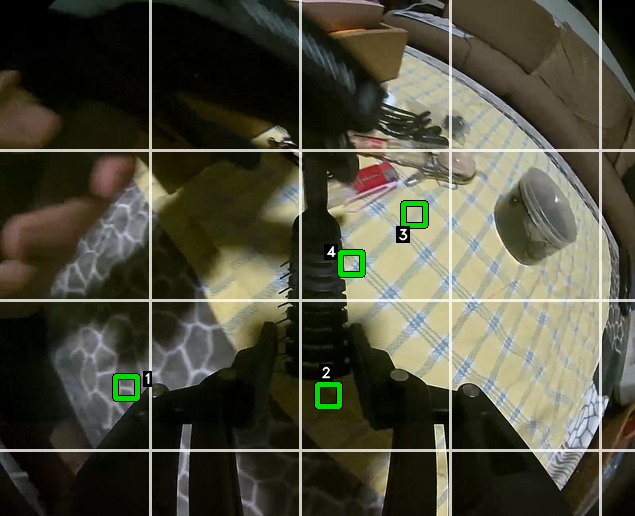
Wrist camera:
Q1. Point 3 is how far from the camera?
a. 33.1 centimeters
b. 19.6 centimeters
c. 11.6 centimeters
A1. b

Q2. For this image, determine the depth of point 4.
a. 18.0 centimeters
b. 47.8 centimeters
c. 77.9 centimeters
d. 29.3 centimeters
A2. a

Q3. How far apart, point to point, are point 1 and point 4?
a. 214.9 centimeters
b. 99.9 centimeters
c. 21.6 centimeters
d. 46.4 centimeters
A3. c

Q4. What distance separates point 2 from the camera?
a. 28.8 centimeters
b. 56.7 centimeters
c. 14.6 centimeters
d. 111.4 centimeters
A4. c

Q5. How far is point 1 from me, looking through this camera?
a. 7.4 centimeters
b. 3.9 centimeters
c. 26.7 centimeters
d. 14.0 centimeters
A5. d

